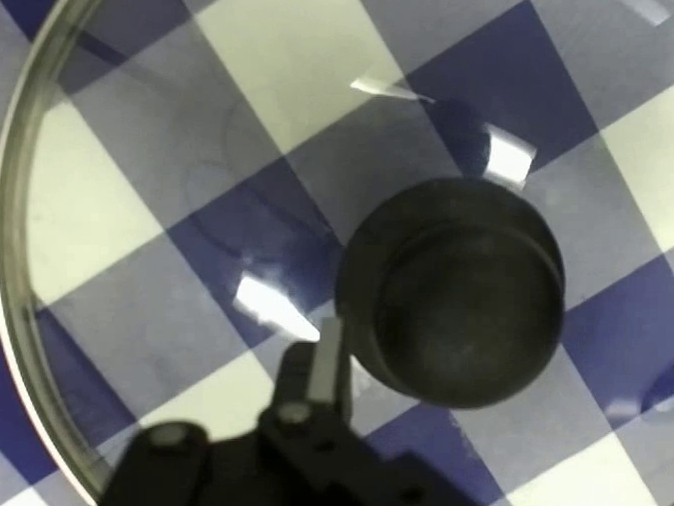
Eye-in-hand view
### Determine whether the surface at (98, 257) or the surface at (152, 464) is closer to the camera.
the surface at (152, 464)

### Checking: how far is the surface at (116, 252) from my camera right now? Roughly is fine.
0.21 metres

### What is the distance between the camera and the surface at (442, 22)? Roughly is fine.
0.20 metres

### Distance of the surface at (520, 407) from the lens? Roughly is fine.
0.23 metres

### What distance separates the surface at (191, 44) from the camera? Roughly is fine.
0.20 metres

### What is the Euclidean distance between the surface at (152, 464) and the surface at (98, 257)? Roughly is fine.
0.12 metres

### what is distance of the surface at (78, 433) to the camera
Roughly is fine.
0.22 metres

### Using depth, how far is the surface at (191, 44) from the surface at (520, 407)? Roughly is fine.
0.15 metres

